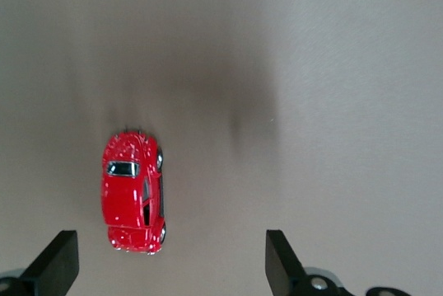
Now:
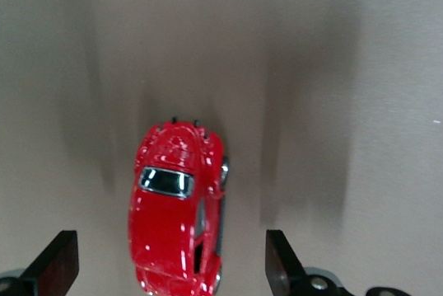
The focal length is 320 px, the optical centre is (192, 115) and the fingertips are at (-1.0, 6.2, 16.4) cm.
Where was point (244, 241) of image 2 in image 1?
[178, 204]
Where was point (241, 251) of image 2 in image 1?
[177, 212]
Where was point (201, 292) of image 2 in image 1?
[152, 240]
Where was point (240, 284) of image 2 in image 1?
[179, 236]
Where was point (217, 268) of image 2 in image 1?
[162, 224]
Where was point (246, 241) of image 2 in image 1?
[180, 204]
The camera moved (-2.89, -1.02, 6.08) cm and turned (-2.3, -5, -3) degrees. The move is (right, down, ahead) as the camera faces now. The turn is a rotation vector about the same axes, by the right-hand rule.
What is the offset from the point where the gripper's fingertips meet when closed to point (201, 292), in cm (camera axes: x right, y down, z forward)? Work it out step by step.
Match in image 1: (152, 240)
Lens distortion: small
With the camera's turn undone = (152, 240) rotated by (2.3, 5, 3) degrees = (174, 223)
Shift in y = 223 - 292 = -69 px
Pixels from centre = 223 - 115 = 108 px
Depth = (focal length · move down - pixels from centre · move ahead) / shift = (320 · (-1.02) - 108 · 6.08) / (-69) = (-326.4 - 656.64) / (-69) = -983.04 / (-69) = 14.2 cm
Right of the camera = (x - centre x) · depth / focal length = (201 - 192) · 14.2 / 320 = 0.4 cm
Down from the camera = (y - centre y) · depth / focal length = (292 - 115) · 14.2 / 320 = 7.9 cm
Offset = (right, down, depth) - fingertips = (0.4, 7.9, 14.2) - (-1.0, 6.2, 16.4) = (1.4, 1.7, -2.2) cm
Would the fingertips close on that exact spot? maybe
